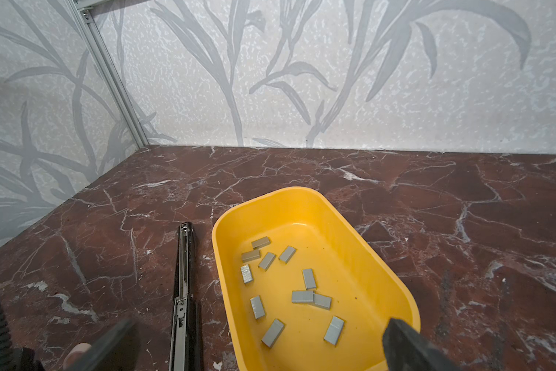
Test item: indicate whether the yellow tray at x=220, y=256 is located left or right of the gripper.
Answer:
Left
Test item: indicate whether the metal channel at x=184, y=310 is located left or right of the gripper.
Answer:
Left
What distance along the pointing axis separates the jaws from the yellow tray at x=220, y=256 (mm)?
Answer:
177 millimetres
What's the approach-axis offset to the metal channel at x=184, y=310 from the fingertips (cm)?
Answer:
14.8 centimetres
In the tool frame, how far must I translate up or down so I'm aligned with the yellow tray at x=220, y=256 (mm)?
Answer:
Down by 121 millimetres
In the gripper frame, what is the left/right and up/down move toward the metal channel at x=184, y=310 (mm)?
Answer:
Left by 88 millimetres and down by 174 millimetres
